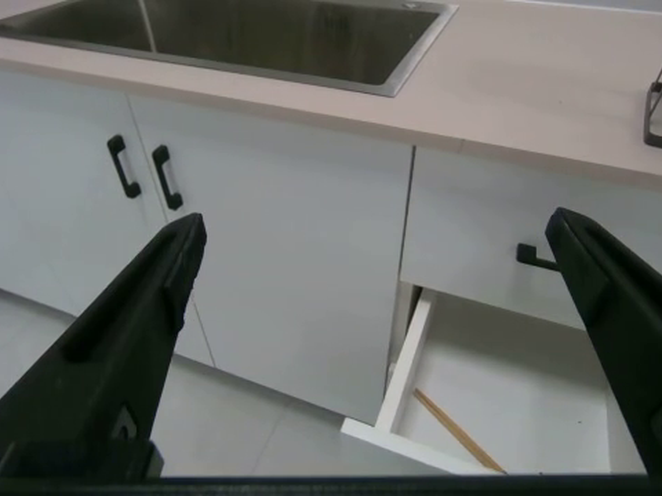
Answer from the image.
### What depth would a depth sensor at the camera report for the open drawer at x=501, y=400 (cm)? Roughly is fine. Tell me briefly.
Around 67 centimetres.

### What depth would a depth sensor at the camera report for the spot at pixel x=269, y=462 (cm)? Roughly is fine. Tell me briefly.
Around 91 centimetres.

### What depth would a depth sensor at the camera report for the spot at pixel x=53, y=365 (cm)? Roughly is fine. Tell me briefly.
Around 8 centimetres.

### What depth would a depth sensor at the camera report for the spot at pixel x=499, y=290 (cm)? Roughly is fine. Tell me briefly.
Around 56 centimetres.

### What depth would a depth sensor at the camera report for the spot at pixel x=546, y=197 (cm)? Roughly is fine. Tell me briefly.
Around 46 centimetres.

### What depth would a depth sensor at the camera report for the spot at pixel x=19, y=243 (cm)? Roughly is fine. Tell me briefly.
Around 95 centimetres.

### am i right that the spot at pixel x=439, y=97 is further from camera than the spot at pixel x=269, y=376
No.

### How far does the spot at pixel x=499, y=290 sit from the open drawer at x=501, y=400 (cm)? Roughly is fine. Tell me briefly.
About 21 centimetres apart.

